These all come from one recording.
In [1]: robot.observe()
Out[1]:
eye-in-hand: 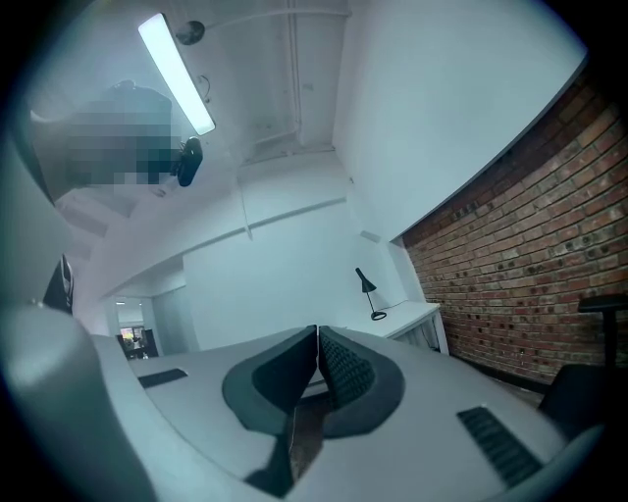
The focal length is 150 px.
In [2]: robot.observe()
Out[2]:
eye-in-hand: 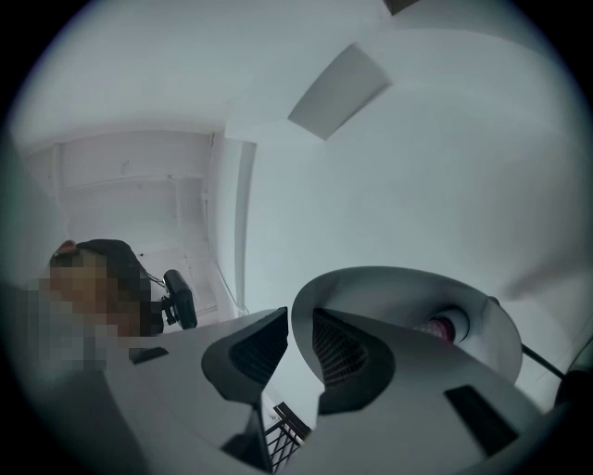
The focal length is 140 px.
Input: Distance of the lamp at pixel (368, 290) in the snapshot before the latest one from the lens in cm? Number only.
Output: 121
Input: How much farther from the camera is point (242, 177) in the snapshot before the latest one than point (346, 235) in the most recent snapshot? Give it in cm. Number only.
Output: 135
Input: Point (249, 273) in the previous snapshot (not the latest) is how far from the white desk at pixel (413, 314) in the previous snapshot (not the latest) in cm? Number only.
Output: 150
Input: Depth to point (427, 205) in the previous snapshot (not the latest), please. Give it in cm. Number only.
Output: 83
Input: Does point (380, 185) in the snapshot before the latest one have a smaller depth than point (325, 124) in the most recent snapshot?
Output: no
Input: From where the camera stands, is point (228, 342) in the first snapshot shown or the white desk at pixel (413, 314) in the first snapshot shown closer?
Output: white desk at pixel (413, 314) in the first snapshot shown
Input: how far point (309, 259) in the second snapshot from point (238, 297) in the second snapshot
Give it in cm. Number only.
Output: 86
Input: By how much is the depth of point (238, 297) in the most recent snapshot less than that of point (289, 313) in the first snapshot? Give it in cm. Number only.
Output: 35
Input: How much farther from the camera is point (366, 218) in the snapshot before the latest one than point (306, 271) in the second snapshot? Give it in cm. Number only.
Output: 101
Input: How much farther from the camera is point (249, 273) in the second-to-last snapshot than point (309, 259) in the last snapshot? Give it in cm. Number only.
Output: 99
